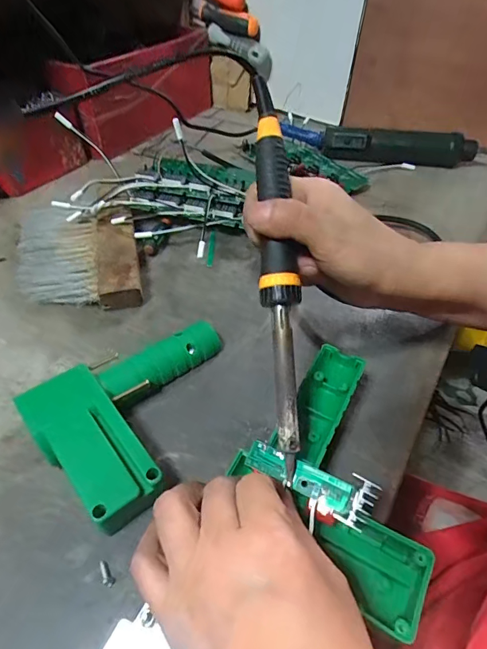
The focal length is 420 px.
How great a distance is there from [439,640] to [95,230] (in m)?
0.45

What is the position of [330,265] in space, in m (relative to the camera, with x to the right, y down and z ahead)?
(0.052, -0.035, 0.248)

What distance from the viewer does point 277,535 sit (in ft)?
0.55

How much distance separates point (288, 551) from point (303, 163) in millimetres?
475

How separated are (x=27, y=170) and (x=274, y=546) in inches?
20.61

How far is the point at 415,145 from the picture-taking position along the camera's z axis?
1.815 ft

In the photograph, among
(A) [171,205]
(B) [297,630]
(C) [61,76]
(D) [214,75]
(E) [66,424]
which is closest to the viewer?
(B) [297,630]

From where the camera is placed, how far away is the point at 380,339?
1.188 ft

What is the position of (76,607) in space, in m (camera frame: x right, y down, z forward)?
(-0.091, 0.154, 0.229)

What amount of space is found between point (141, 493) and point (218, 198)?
12.38 inches

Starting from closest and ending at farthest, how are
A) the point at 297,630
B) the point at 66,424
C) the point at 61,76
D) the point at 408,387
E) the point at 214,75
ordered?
the point at 297,630
the point at 66,424
the point at 408,387
the point at 61,76
the point at 214,75

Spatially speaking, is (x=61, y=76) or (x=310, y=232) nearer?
(x=310, y=232)

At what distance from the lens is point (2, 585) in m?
0.23

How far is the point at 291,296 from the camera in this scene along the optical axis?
0.24 m

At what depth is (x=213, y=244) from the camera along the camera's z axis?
0.45 m

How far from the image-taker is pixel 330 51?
622 millimetres

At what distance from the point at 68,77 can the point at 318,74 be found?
1.303 feet

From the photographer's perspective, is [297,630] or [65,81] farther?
[65,81]

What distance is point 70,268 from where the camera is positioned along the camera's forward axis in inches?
15.78

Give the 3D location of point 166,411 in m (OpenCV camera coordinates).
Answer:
(-0.057, 0.065, 0.312)

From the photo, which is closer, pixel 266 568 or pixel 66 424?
pixel 266 568

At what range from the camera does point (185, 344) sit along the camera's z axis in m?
0.33

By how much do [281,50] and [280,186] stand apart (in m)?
0.62
